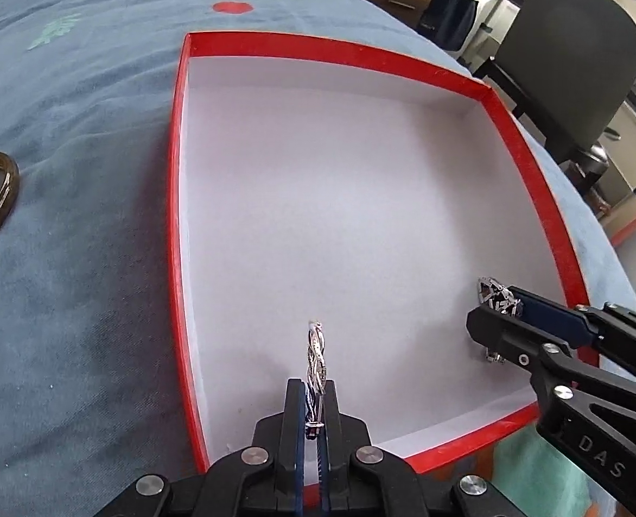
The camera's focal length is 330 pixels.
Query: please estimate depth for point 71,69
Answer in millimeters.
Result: Seen from the camera, point 71,69 lies at a depth of 173 mm.
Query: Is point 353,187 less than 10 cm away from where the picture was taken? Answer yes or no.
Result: No.
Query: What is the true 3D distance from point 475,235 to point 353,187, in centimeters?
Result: The distance of point 475,235 from point 353,187 is about 7.7 cm.
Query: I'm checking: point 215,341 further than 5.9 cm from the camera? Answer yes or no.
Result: Yes.
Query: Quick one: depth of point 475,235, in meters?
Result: The depth of point 475,235 is 0.179 m.
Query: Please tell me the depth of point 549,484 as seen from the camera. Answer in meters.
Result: Measured from the camera, point 549,484 is 0.114 m away.
